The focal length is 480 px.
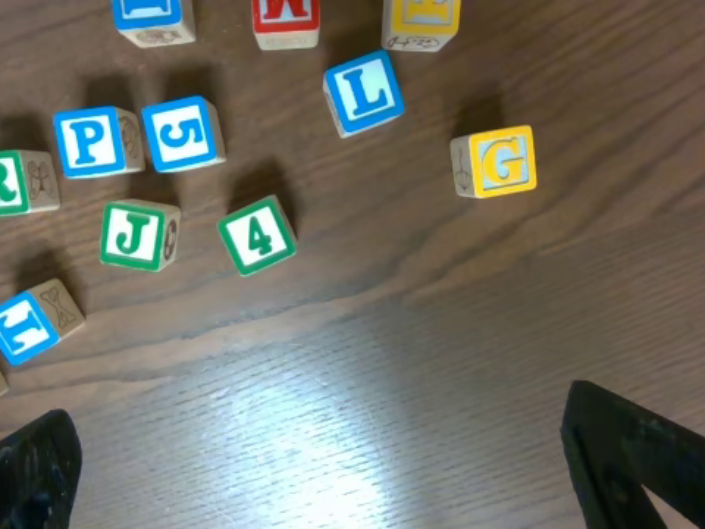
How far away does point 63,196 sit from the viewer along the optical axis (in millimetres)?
242

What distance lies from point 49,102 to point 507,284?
0.871 feet

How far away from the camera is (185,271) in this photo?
0.256m

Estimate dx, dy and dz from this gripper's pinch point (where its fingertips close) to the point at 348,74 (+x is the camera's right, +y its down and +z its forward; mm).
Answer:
(8, -121, 122)

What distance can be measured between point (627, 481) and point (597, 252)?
0.708 ft

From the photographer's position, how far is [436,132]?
256 mm

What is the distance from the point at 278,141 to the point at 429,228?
9.4 centimetres

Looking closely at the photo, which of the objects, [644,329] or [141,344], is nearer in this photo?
[141,344]

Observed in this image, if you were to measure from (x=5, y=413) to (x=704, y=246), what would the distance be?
0.411 m

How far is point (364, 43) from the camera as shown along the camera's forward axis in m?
0.244

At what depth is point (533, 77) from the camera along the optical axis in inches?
10.08

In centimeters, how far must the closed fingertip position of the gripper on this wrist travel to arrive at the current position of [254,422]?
19.7

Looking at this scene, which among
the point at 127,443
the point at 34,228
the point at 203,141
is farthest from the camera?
the point at 127,443

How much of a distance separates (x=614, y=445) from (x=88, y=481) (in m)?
0.295

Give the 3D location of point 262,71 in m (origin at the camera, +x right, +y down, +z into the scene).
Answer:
(-0.047, -0.100, 0.241)

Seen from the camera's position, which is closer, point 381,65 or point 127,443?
point 381,65

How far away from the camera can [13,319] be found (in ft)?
0.725

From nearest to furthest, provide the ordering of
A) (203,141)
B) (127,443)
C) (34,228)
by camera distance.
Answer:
(203,141), (34,228), (127,443)

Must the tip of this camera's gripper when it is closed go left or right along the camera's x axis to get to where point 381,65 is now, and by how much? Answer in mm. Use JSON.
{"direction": "right", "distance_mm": 22}

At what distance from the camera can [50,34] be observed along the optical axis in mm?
227

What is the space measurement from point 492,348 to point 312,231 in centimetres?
12.4

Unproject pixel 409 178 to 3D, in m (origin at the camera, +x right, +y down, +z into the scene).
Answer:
(0.030, -0.046, 0.259)

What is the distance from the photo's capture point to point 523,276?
275 mm

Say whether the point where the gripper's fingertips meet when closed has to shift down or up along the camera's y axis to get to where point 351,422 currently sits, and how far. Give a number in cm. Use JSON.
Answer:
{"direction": "down", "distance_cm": 5.8}

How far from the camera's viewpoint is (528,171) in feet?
0.764

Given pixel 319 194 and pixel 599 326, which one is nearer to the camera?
pixel 319 194

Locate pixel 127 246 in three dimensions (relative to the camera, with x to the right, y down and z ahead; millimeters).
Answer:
(-109, -9, 221)
